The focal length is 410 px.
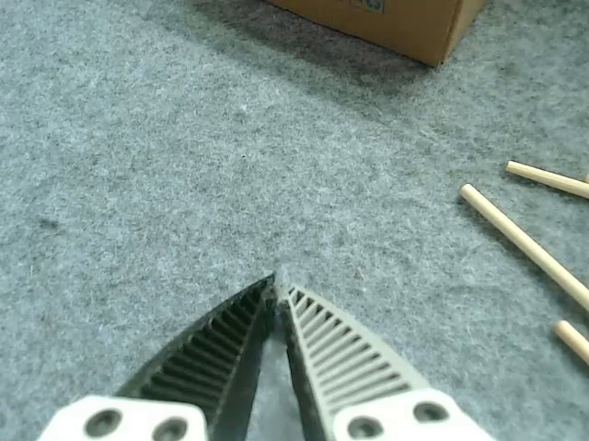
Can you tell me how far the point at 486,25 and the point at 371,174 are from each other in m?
0.11

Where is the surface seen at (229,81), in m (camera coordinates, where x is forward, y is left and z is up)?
(0.217, 0.034, 0.073)

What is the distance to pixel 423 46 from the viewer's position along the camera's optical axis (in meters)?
0.20

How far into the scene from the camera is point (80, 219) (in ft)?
0.63

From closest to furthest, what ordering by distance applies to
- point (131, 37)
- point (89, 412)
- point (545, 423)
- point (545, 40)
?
1. point (89, 412)
2. point (545, 423)
3. point (545, 40)
4. point (131, 37)

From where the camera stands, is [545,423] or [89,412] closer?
[89,412]

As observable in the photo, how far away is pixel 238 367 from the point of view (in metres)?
0.10

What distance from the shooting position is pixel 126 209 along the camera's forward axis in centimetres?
19.2

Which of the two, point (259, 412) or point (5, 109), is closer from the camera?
point (259, 412)

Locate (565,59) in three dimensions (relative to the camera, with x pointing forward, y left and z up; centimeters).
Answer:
(20.2, -13.2, 7.8)

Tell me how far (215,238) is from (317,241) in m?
0.04

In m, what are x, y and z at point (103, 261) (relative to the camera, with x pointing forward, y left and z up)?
(0.183, 0.084, -0.018)

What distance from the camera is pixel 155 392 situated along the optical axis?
0.09 m

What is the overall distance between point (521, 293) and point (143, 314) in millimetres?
150

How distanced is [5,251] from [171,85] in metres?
0.11

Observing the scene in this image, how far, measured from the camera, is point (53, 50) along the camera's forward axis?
23.9cm

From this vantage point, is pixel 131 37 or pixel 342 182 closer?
pixel 342 182

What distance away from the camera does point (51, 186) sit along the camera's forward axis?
0.20 meters

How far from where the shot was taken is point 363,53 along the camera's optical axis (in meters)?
0.21

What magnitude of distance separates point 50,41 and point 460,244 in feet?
0.82

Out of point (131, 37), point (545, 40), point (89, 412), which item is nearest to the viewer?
point (89, 412)

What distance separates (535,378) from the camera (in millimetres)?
149

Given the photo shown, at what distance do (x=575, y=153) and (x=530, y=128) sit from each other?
0.85 inches
